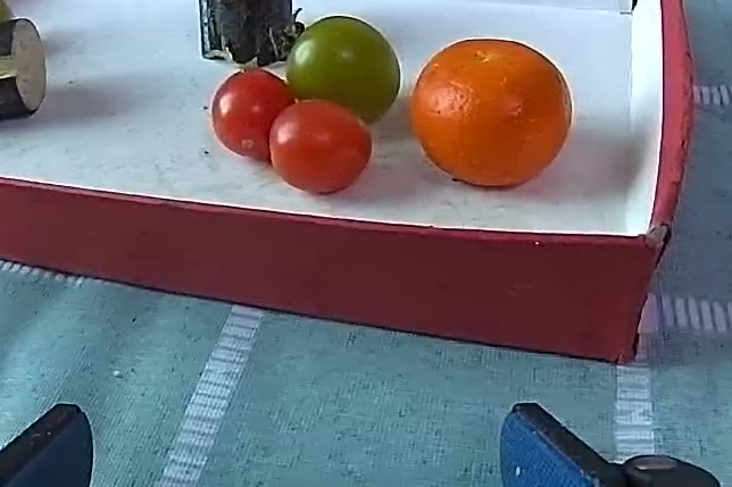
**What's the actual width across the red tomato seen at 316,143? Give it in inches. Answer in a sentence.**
Side to side, the width of the red tomato seen at 316,143 is about 1.1 inches.

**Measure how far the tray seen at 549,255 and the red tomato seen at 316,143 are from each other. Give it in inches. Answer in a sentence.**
The tray seen at 549,255 and the red tomato seen at 316,143 sit about 3.2 inches from each other.

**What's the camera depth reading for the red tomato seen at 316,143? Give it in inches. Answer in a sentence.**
The estimated depth of the red tomato seen at 316,143 from the camera is 9.0 inches.

